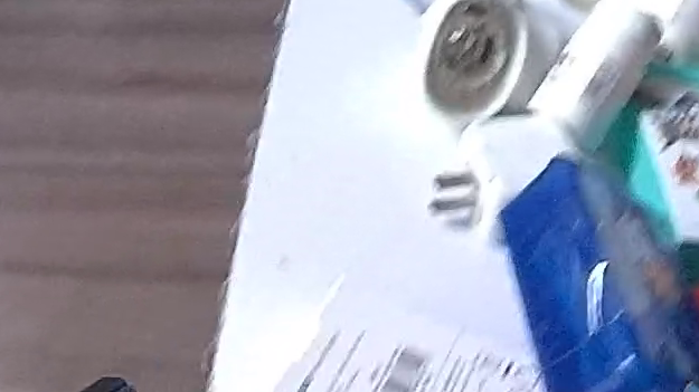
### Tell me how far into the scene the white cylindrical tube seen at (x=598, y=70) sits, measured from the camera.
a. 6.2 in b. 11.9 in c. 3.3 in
b

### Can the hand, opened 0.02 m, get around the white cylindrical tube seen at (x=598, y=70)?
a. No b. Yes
a

